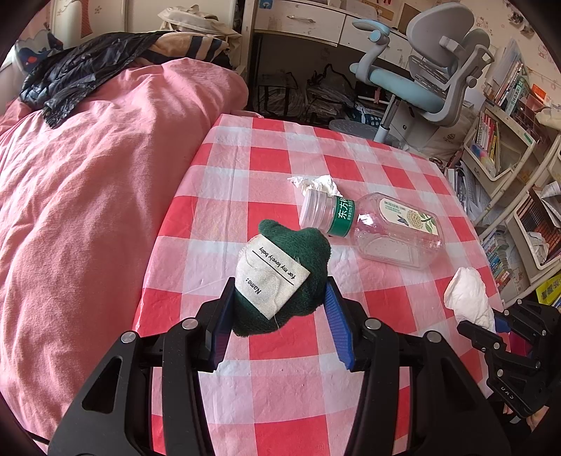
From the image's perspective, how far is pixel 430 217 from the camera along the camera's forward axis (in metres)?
0.198

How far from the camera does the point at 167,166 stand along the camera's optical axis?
0.233 metres

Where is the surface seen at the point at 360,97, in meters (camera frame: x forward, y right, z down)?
(1.252, 0.576, -0.925)

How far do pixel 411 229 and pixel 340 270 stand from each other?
84mm

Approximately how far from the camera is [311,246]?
113 mm

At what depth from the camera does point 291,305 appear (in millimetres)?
102

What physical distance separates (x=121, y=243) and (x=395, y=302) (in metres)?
0.277

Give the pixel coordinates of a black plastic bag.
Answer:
(77,77)

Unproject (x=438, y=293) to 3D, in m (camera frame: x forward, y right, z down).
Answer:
(0.206, 0.198, 0.080)

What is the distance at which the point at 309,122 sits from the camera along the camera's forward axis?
4.236ft

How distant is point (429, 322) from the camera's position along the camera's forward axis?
0.181 meters

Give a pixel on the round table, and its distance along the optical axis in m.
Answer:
(266, 168), 0.279 m

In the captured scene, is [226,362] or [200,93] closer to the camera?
[226,362]

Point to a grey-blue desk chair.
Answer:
[438,70]

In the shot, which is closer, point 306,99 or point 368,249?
point 368,249

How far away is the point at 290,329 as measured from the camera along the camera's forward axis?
16.5 centimetres

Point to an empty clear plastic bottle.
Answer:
(382,228)

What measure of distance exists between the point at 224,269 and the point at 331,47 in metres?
1.625

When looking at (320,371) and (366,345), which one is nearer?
(366,345)

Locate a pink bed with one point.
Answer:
(87, 175)

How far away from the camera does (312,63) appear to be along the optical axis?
3.892 ft

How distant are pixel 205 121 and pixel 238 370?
0.362m
